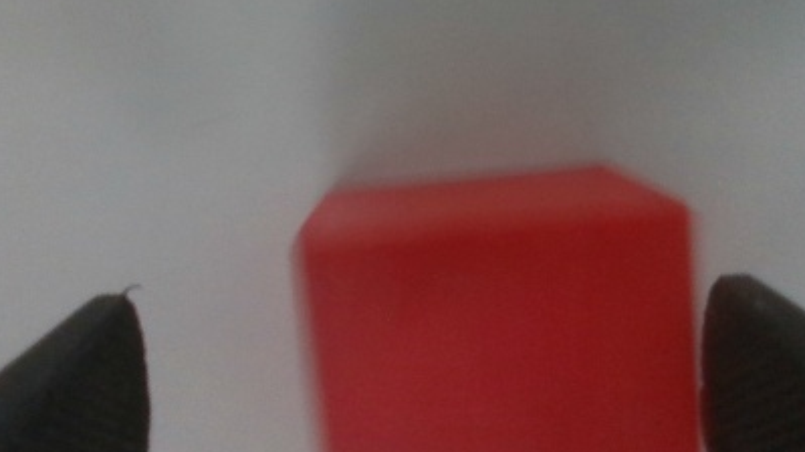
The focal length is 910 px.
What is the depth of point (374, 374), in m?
0.142
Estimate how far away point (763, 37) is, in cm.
17.0
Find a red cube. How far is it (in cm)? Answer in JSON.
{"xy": [501, 287], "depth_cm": 13.9}
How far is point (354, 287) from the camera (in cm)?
14.1
